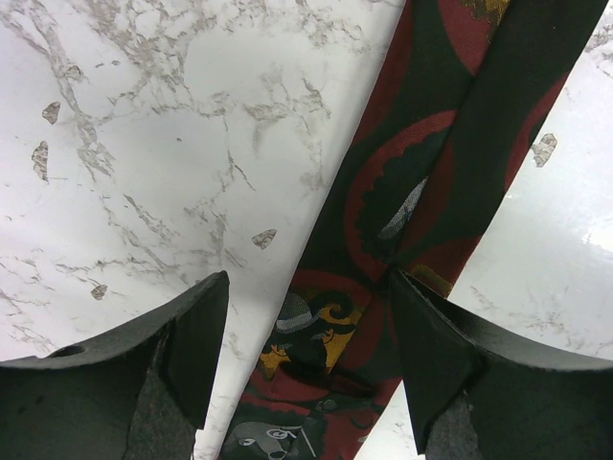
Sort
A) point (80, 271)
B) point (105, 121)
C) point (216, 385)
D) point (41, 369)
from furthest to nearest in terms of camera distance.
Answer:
point (216, 385)
point (80, 271)
point (105, 121)
point (41, 369)

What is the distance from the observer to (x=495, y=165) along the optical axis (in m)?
0.124

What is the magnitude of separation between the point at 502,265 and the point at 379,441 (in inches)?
4.63

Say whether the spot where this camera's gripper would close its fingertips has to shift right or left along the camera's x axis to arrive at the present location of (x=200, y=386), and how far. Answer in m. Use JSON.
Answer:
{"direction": "left", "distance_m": 0.032}

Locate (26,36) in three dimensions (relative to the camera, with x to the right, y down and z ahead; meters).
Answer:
(-0.096, -0.065, 0.125)

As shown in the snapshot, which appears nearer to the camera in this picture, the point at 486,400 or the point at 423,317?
the point at 486,400

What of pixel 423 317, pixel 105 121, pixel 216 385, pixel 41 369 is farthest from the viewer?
pixel 216 385

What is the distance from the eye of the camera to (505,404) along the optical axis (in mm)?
62

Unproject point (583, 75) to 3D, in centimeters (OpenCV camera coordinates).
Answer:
(8.3, -4.8, 11.3)

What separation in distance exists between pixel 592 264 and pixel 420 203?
7.2 centimetres

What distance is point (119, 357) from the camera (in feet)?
0.221

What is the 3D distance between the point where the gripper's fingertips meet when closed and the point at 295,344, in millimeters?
36

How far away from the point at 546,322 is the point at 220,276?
13.4 cm

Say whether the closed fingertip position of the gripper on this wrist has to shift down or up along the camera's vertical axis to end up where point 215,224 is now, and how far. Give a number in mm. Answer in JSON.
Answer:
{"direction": "up", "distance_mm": 21}

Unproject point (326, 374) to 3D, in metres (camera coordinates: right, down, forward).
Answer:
(0.006, 0.065, 0.170)

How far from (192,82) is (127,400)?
100 mm

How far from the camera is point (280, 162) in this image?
136 mm

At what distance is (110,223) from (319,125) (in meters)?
0.096

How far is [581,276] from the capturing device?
14.4 cm

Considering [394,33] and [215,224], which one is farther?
[215,224]

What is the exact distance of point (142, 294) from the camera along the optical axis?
170 mm

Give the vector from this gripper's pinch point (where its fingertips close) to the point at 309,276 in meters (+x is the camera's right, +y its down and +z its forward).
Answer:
(0.001, 0.000, 0.002)

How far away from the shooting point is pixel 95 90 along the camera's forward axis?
131mm

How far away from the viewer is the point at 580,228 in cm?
13.5

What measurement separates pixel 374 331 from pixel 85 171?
0.434 feet

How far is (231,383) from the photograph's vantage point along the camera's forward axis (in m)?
0.190

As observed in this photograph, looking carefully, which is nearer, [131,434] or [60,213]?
[131,434]
